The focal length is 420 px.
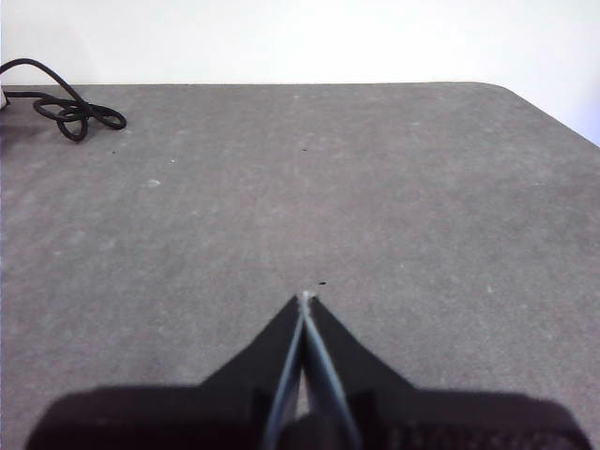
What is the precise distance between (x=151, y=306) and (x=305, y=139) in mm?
329

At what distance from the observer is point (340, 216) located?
40.1 cm

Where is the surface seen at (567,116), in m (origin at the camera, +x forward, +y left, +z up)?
(0.816, -0.500, 0.206)

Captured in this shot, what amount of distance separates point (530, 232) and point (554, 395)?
17.5cm

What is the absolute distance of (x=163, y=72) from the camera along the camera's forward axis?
2.443ft

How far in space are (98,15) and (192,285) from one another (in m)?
0.589

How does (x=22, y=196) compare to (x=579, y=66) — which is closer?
(x=22, y=196)

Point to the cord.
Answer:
[71,112]

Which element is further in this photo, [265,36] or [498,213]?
[265,36]

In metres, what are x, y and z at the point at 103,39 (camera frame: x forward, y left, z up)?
(0.706, 0.339, 0.306)

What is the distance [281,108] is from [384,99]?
0.177 metres

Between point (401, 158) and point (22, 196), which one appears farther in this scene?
point (401, 158)

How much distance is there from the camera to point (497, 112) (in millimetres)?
654

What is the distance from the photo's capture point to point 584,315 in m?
0.302

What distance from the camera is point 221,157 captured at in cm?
50.3

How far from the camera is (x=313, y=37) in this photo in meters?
0.731

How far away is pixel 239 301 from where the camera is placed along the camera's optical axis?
0.303 meters

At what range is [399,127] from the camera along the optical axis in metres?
0.600
